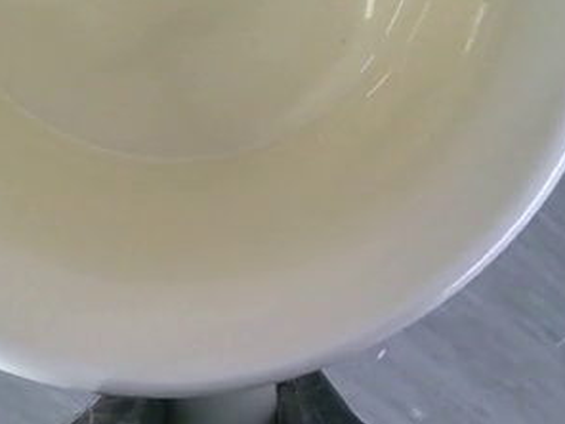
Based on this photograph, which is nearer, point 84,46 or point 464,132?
point 464,132

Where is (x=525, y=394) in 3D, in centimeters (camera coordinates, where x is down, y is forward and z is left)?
(4.7, 21.2, -6.2)

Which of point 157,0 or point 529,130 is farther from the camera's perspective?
point 157,0

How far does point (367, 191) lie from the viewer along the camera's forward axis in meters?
0.108

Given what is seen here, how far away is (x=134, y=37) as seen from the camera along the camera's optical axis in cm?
14.9

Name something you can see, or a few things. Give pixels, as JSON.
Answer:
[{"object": "cream cup", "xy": [153, 86]}]

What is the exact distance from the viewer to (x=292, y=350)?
0.310 feet

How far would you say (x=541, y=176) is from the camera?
0.293 feet

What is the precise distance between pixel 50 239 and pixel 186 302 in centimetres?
2.0

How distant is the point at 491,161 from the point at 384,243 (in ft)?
0.050

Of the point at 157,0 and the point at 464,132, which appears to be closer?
the point at 464,132

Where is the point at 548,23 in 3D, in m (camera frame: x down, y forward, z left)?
(-0.020, 0.093, -0.029)

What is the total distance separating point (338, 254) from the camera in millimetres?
101

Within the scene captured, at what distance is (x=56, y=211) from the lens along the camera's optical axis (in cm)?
11.1

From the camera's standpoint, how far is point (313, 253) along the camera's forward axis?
10.4 centimetres

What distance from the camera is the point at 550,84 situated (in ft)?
0.298

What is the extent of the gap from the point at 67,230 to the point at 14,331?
0.020 meters

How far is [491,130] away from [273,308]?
3.2 centimetres
